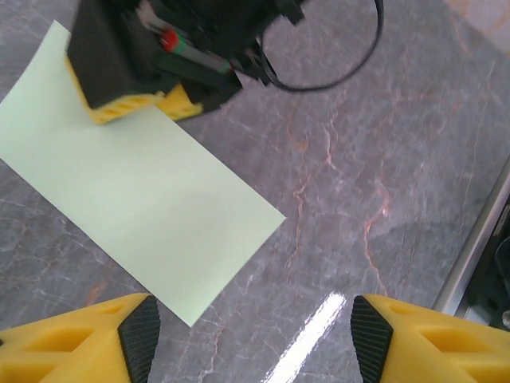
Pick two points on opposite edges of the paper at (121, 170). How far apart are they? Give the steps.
Actual size ≈ 20.8 cm
Endpoints: (18, 81), (237, 271)
Apparent size = sqrt((237 - 18)^2 + (271 - 81)^2) = 290 px
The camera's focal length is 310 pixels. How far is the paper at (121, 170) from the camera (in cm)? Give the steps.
Distance from the camera = focal length * actual size / apparent size = 310 * 20.8 / 290 = 22.2 cm
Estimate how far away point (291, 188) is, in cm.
25.6
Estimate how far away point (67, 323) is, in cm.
7.1
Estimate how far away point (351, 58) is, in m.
0.33
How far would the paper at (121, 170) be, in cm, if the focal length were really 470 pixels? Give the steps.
Distance from the camera = focal length * actual size / apparent size = 470 * 20.8 / 290 = 33.7 cm
